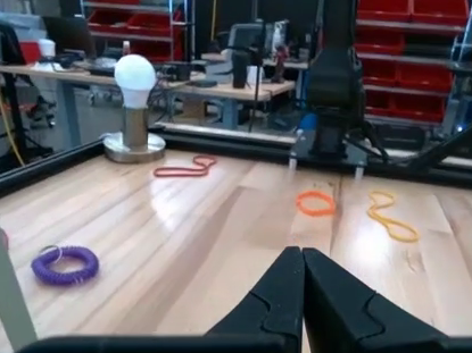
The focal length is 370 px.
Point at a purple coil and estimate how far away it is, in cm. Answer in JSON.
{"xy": [55, 278], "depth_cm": 29.4}
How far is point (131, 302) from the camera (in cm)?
28.4
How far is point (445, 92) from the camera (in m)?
3.478
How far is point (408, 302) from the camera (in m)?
0.307
